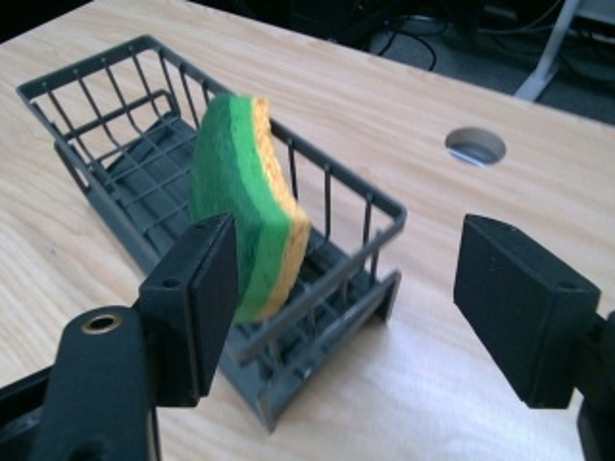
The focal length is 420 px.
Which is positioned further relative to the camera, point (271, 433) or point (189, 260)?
point (271, 433)

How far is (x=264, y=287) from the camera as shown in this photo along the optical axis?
0.547 ft

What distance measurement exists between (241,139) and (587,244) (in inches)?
9.63

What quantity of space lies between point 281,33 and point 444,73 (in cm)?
122.8

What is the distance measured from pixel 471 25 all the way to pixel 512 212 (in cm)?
138.3

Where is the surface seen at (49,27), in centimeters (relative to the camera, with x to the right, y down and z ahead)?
(-32.9, -25.8, 53.3)

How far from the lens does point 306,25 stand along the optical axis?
1562mm

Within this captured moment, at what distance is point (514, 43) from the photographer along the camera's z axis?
5.388 ft

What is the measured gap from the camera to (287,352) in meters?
0.217

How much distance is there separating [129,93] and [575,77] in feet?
5.349

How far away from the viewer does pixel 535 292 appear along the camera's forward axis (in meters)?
0.071

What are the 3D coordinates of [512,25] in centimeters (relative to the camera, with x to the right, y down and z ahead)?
(85.6, -85.6, 171.8)

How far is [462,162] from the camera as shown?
13.32 inches

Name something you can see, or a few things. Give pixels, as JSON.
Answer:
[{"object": "dark wire basket", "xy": [110, 97]}]

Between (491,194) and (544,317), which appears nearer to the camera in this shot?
(544,317)

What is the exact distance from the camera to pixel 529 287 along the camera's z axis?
0.073 metres

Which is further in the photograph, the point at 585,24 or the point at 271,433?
the point at 585,24

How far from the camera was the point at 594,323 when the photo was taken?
0.069m
